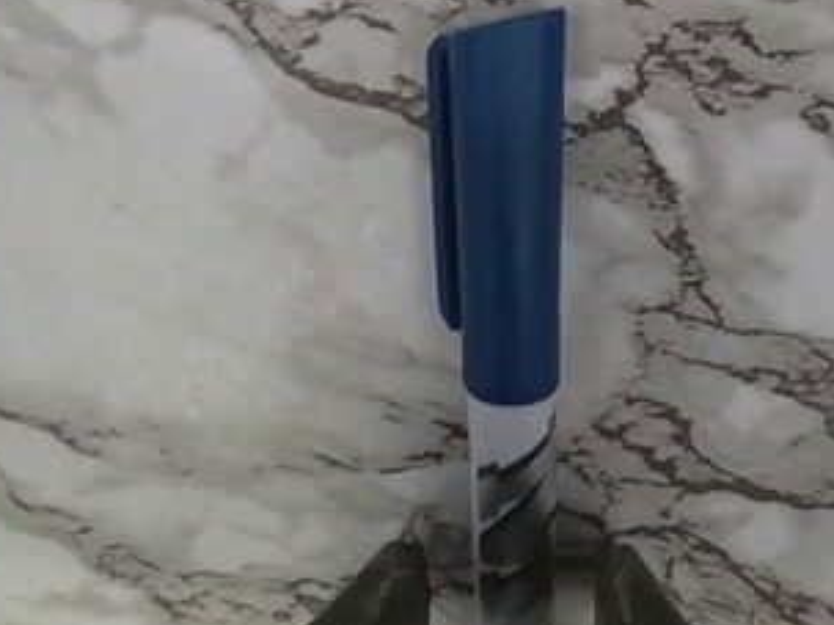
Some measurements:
Width of the blue cap located at column 494, row 64 please. Roughly is fine.
=> 14 mm.
how long is the thing, the blue cap located at column 494, row 64
a: 40 mm
b: 18 mm
=> a
